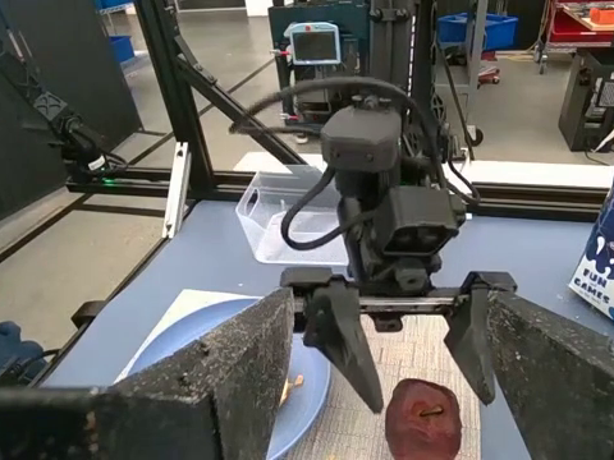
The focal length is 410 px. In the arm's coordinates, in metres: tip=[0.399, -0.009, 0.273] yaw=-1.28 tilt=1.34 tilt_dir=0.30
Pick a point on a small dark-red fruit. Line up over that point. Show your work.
Small dark-red fruit: pixel (422, 415)
Going straight down, the gripper lands: below the picture
Error right in the picture ≈ 0.033 m
Error up in the picture ≈ 0.092 m
Picture right, in the arm's axes = (cos(yaw), sin(yaw)) = (cos(-1.28), sin(-1.28)) = (0.287, -0.958)
Picture up, in the arm's axes = (-sin(yaw), cos(yaw)) = (0.958, 0.287)
Move = error right × picture right + error up × picture up = 0.033 × (0.287, -0.958) + 0.092 × (0.958, 0.287) = (0.098, -0.005) m
Goal = tip + move = (0.399, -0.009) + (0.098, -0.005) = (0.497, -0.014) m
Distance to move = √(0.098² + (-0.005)²) = 0.098 m
Lined up already (within 0.02 m)? 0.098 ≥ 0.02, so no
